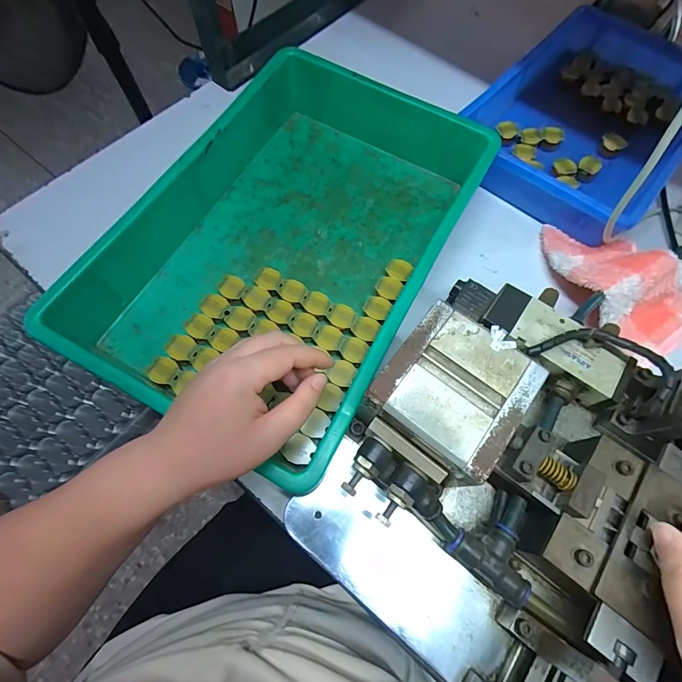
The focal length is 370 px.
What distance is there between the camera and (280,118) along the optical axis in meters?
0.499

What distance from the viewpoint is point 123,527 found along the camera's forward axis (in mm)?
228

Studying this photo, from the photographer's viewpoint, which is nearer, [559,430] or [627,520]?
[627,520]

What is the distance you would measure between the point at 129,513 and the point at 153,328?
218 millimetres

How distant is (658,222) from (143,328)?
0.645 m

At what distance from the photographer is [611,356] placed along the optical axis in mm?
319

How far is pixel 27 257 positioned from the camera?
521 millimetres

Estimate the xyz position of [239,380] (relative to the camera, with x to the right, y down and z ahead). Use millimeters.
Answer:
(-66, 25, 236)

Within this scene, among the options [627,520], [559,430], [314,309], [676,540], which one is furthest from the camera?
[314,309]

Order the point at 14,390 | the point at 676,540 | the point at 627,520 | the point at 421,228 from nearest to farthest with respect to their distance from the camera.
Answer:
1. the point at 676,540
2. the point at 627,520
3. the point at 421,228
4. the point at 14,390

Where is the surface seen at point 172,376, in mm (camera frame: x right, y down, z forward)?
(-161, 34, 349)

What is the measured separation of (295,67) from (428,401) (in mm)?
460

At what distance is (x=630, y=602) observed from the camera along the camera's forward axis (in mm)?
226

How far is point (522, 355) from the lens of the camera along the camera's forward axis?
9.99 inches

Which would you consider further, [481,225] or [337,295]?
[481,225]

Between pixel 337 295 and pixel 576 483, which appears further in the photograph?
pixel 337 295

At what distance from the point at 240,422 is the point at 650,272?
16.99 inches

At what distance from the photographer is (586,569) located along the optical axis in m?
0.237

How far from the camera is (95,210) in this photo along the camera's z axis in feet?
1.900

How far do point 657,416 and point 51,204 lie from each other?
726mm

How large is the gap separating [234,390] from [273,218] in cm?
29.4

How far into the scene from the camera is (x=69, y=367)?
0.571 m

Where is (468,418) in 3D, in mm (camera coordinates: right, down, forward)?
(82, 50, 235)
